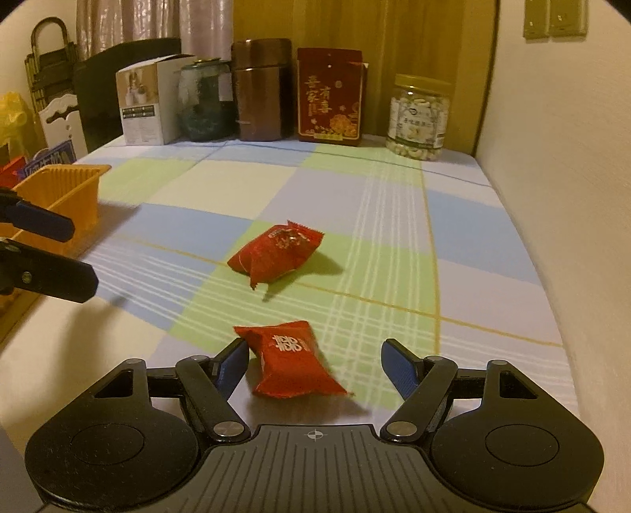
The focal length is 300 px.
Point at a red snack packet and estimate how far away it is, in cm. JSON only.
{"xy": [286, 246], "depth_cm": 21.5}
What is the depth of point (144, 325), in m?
0.186
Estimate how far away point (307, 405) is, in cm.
15.1
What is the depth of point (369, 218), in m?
0.299
